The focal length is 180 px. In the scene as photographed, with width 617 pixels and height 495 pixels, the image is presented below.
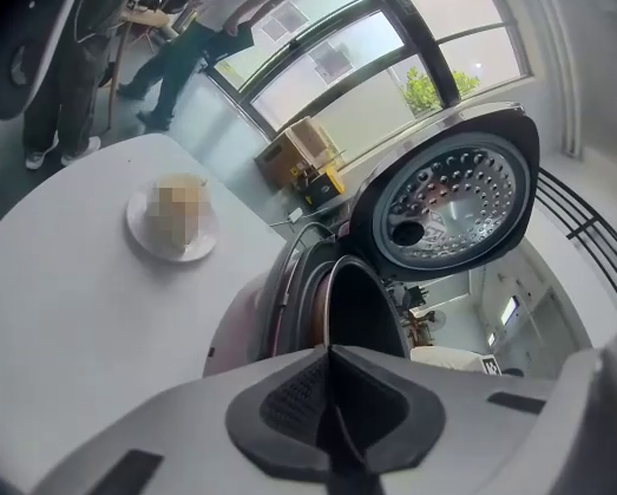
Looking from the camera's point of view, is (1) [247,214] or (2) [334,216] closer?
(1) [247,214]

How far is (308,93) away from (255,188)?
5.280 ft

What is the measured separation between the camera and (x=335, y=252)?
0.210 metres

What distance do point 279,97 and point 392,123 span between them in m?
1.659

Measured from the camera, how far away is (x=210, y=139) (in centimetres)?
153.2

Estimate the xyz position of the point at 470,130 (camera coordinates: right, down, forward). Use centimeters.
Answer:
(14.3, -11.0, 10.8)

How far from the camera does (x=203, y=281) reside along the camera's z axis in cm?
26.0

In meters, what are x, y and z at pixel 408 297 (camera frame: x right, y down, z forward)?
(2.250, 1.115, 3.551)

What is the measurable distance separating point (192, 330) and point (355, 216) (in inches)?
10.49

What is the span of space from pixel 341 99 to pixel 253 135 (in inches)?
51.25

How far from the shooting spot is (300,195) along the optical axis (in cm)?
246.6

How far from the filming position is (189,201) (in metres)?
0.221

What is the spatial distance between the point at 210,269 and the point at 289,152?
1.913 meters

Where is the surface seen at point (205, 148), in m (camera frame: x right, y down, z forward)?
(-0.964, -0.923, 1.452)

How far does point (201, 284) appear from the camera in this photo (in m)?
0.255

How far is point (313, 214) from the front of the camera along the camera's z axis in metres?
2.509

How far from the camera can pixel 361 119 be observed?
2.205 meters

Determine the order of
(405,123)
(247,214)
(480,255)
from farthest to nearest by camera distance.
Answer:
(405,123), (247,214), (480,255)

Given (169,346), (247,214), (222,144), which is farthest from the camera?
(222,144)

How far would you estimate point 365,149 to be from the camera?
2.475 meters

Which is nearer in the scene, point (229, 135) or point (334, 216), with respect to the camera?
point (229, 135)

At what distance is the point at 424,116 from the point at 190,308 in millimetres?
3255

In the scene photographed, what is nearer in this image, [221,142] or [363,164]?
[221,142]
